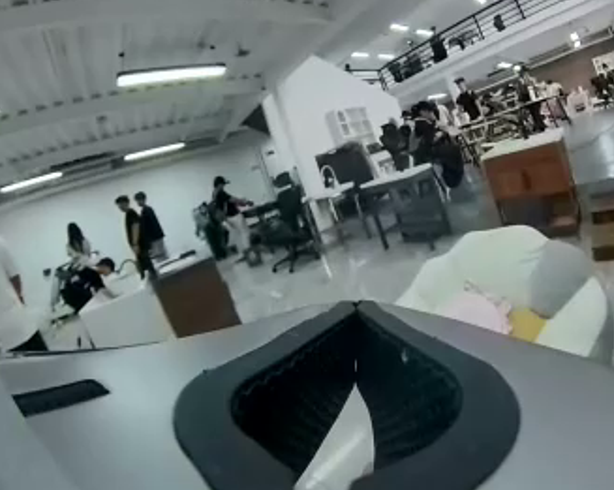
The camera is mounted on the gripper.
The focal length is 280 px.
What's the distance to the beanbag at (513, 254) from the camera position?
The beanbag at (513, 254) sits about 3.4 feet away.
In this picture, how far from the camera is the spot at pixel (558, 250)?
The depth is 2.9 feet.
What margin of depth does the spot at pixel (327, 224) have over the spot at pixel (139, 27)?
Looks like 7.3 feet.
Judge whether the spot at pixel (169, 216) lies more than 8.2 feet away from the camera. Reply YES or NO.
YES
